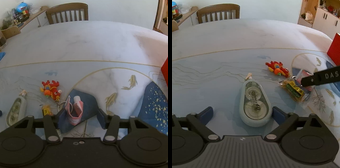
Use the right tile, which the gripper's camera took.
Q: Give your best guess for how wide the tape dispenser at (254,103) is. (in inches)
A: roughly 1.8in
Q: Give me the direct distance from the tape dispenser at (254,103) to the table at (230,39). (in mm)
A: They're about 227mm apart.
